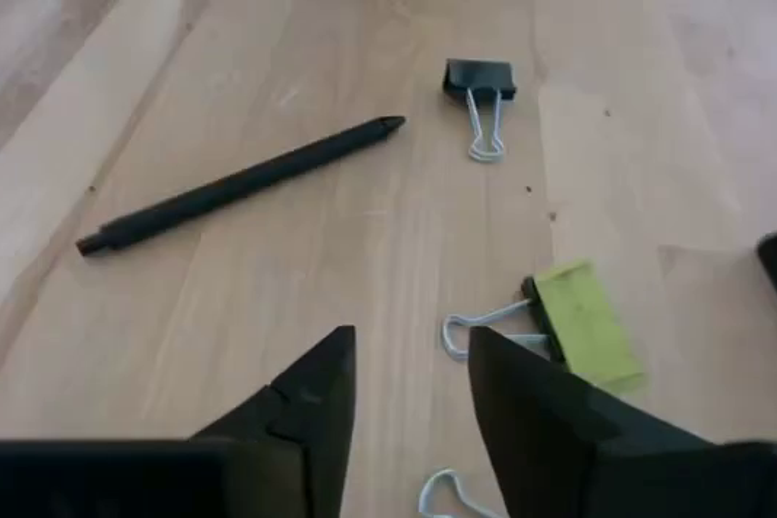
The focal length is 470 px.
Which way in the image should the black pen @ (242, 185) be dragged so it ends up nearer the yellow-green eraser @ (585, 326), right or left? right
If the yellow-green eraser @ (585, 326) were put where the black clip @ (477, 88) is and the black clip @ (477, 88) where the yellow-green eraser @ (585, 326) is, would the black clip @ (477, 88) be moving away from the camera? no
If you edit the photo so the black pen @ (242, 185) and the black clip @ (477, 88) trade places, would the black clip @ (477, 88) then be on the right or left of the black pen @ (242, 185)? left
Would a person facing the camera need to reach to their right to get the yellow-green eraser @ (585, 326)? no
